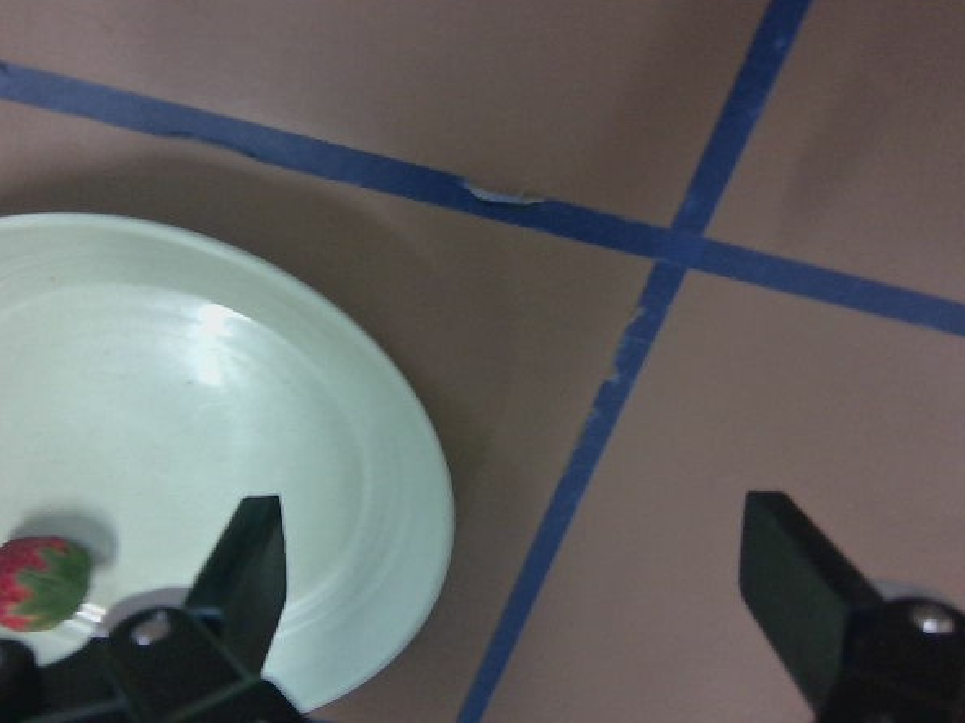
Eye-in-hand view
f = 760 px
Which way should the end effector shift to line up with the strawberry near (38, 580), left or right? Answer in JSON.
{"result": "left"}
Should the gripper go up or down in the onboard camera view so it's aimed squarely at the strawberry near (38, 580)? Answer in JSON.
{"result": "down"}
Distance and direction, both horizontal and vertical, from the gripper's aim to the plate near (128, 376) in centimetres? A rough figure will do. Answer in JSON. Use signs: + is left and up.
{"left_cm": 11, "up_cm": 1}
How far past the fingertips, in the pointing direction, is the plate near (128, 376) in centimetres? A rough figure will do. Answer in JSON.
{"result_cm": 7}
What distance along the pointing axis separates the jaws from the strawberry near (38, 580) in centimetres? A rough figure will do. Answer in JSON.
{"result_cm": 7}
